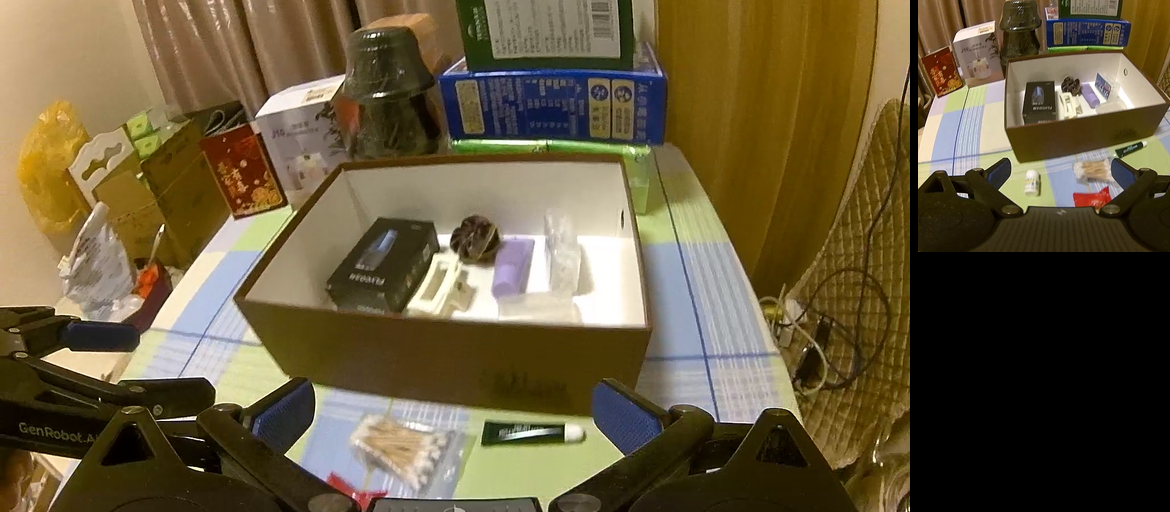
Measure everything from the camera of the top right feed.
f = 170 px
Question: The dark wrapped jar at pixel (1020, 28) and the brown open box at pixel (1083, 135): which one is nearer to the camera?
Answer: The brown open box, it seems.

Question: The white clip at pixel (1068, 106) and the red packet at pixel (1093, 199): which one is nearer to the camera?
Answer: The red packet, it seems.

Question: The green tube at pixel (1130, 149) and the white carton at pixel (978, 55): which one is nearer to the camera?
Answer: The green tube, it seems.

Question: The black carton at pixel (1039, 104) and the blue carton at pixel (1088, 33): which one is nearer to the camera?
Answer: The black carton, it seems.

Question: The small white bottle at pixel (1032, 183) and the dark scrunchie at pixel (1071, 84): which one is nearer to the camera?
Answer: The small white bottle, it seems.

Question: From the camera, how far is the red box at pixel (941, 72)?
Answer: 44.1 cm, roughly.

